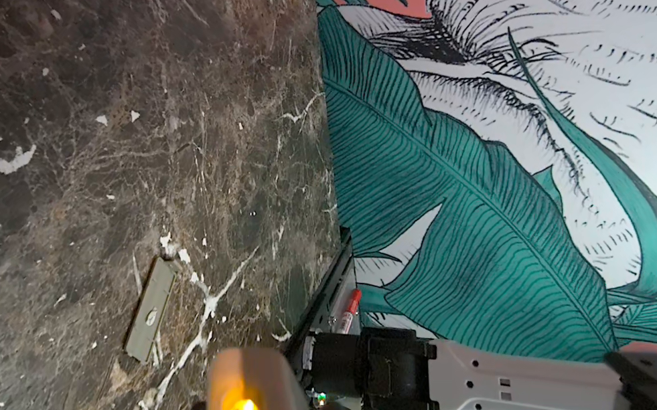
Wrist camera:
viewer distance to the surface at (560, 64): 0.683 m
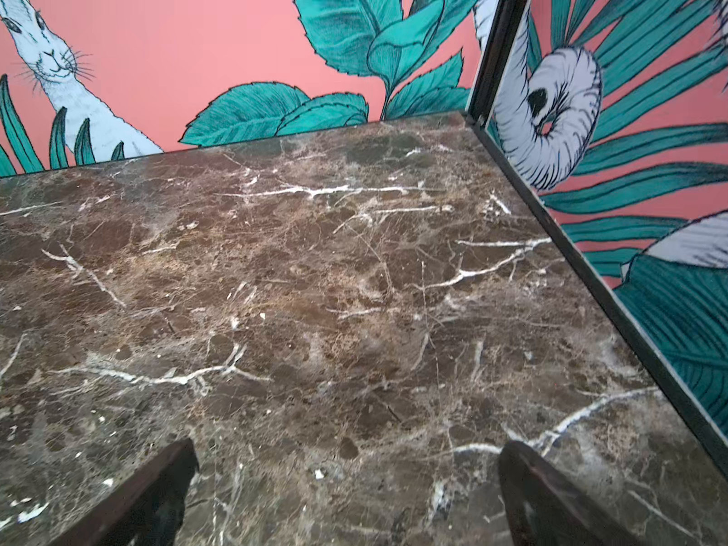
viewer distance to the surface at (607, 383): 0.297 m
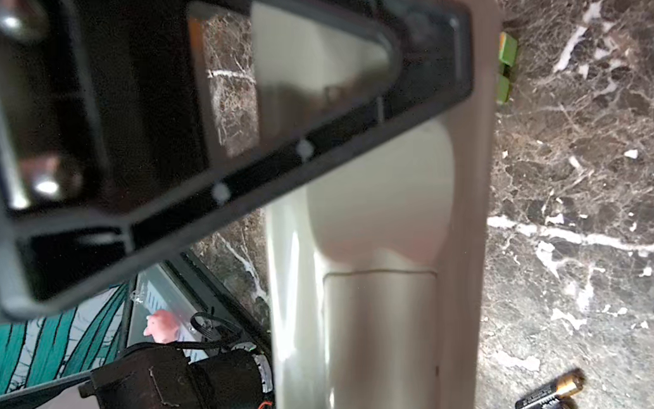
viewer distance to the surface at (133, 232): 0.072 m
